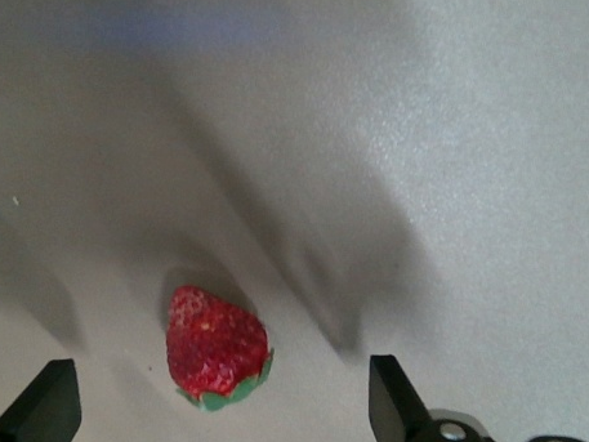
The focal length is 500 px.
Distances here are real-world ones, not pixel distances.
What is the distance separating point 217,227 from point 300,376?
0.057 meters

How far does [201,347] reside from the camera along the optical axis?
0.467ft

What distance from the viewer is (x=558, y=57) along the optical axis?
0.437 feet

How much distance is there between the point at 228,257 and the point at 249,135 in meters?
0.037

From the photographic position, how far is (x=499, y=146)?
0.140 m

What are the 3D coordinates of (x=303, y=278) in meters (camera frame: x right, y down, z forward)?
(0.003, 0.018, 0.151)

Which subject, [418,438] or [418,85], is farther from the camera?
[418,85]

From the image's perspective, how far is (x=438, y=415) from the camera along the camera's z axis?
0.114 metres

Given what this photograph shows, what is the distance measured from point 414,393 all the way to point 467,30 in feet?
0.302

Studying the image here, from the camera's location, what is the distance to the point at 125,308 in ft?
0.504

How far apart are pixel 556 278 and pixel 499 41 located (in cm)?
7.0

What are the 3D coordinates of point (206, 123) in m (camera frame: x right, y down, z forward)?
(-0.024, -0.027, 0.137)

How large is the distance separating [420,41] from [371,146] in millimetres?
29

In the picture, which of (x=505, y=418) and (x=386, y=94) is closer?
(x=386, y=94)

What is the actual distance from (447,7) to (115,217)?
0.348ft

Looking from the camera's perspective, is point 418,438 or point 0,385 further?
point 0,385

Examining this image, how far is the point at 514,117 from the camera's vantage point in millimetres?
138

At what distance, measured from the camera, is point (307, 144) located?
13.9 cm

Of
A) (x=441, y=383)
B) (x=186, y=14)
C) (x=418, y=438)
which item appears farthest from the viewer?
(x=441, y=383)

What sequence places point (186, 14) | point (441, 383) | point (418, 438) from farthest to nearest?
point (441, 383) > point (186, 14) > point (418, 438)

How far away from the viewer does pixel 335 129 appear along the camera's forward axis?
13.8cm

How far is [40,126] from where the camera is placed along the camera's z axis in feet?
0.448

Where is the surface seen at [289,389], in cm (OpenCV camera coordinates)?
(-0.2, 5.6, 16.3)
